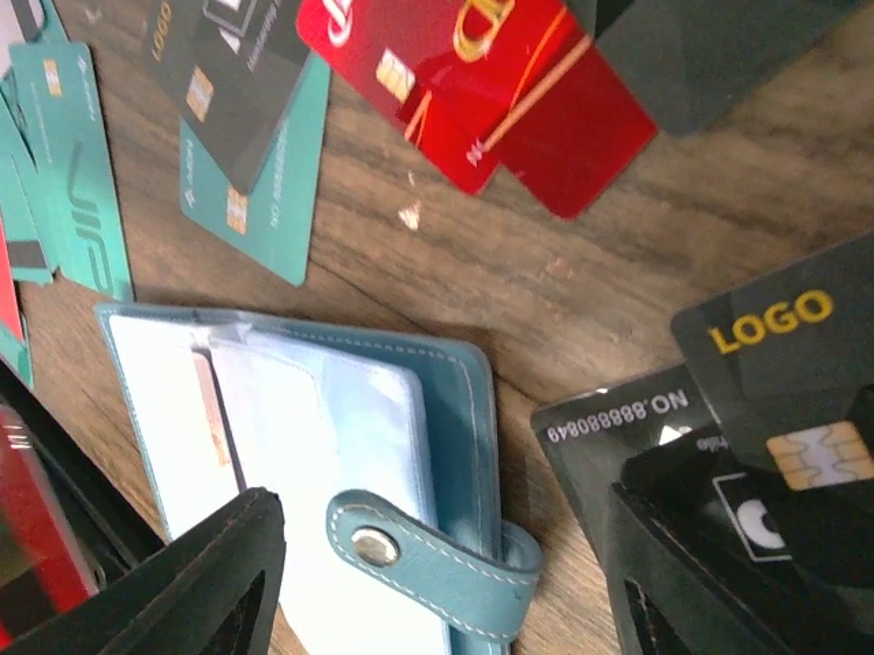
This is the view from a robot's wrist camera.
In a left-right flipped copy of this picture, which side would the red credit card seen at <520, 75> be on relative to the teal-green AION card seen at <59, 101>, right or left? left
If the black VIP card seen at <228, 57> were pushed directly away from the centre of the photo, which way would it move in the image, left or right? left
Turn the picture upside down. Is the teal-green AION card seen at <59, 101> now to the left or right of the red credit card seen at <520, 75>? right
Pulled directly away from the camera, would the red credit card seen at <520, 75> lead the way ahead of the black VIP card seen at <228, 57>? no
Does a rightward nudge carry the black VIP card seen at <228, 57> toward the centre or away from the centre of the image? toward the centre
If an ultrasonic sensor beside the lens pinged both, which echo would return last: the red credit card seen at <520, 75> or the teal-green AION card seen at <59, 101>? the teal-green AION card
